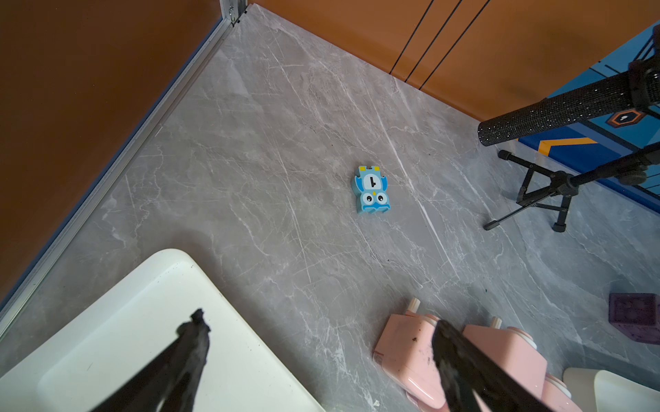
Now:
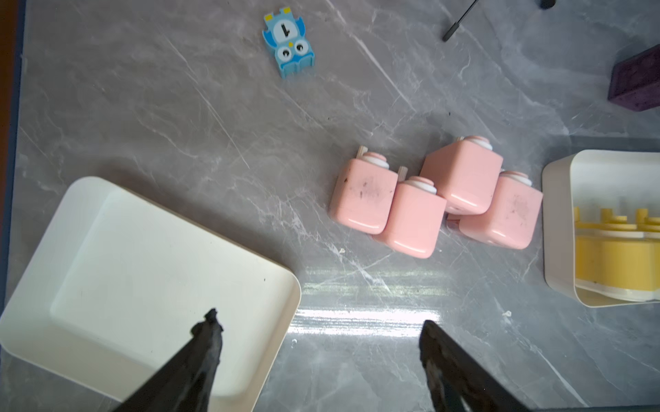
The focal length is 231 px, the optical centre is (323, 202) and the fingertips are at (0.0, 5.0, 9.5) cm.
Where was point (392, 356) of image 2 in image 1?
out of view
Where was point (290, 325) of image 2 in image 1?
out of view
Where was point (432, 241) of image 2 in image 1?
out of view
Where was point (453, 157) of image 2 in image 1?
[505, 347]
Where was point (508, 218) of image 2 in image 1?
out of view
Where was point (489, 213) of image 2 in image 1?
out of view
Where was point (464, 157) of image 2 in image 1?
[516, 351]
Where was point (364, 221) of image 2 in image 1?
[426, 389]
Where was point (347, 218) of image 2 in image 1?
[410, 380]
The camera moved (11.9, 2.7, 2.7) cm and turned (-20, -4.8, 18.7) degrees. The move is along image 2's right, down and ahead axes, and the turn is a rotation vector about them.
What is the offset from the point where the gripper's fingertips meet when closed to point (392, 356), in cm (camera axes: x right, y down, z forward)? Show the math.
Match in image 1: out of view, so can't triangulate
Estimated depth ≈ 30.4 cm
Right of the camera ≈ 9.1 cm
Down from the camera ≈ 19.1 cm
Offset = (right, down, depth) − fingertips = (9.1, 19.1, 30.4) − (0.0, 5.0, 9.5) = (9.1, 14.1, 20.9) cm
Is that point where the fingertips would close? no
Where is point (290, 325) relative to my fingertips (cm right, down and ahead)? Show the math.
Match in image 1: out of view, so can't triangulate
Estimated depth ≈ 29.5 cm
Right of the camera ≈ -4.3 cm
Down from the camera ≈ 14.7 cm
Offset = (right, down, depth) − fingertips = (-4.3, 14.7, 29.5) − (0.0, 5.0, 9.5) = (-4.3, 9.7, 20.0) cm
Is that point where the fingertips would close? no
